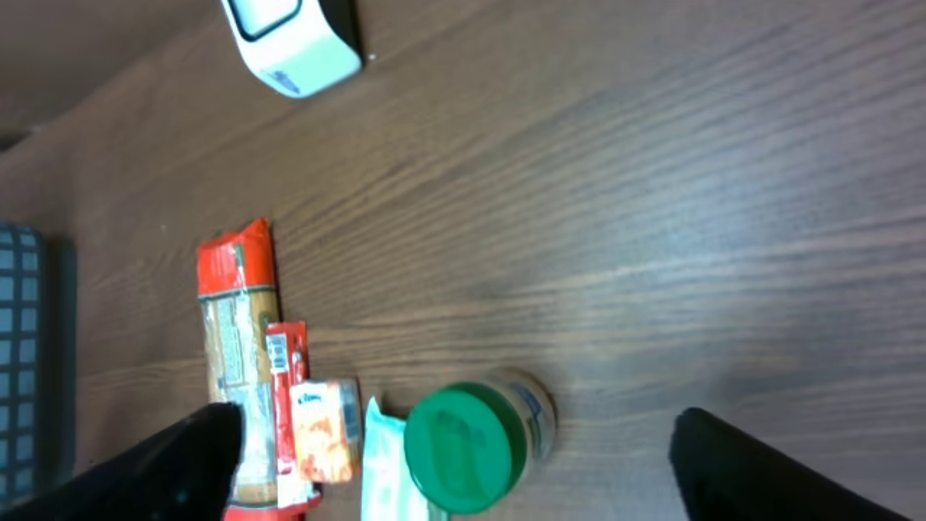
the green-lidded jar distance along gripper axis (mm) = 114
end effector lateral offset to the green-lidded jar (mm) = 11 right
